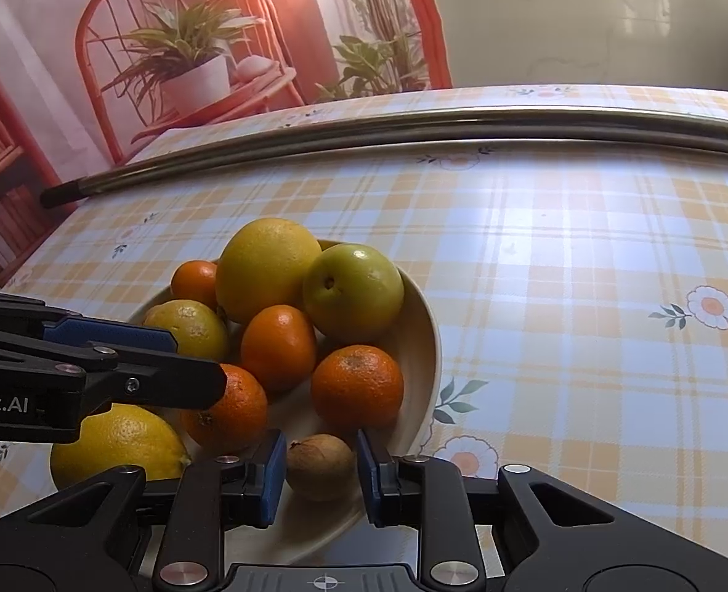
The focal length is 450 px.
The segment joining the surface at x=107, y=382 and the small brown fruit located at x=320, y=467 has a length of 6.8 centimetres.
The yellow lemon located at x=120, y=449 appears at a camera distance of 15.7 centimetres.
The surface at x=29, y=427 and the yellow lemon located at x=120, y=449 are 8.1 centimetres apart.
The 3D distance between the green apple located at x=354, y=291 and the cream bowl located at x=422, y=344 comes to 3.7 centimetres.
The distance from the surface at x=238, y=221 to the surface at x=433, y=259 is 17.7 centimetres.
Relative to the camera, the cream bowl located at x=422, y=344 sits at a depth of 19.4 centimetres.
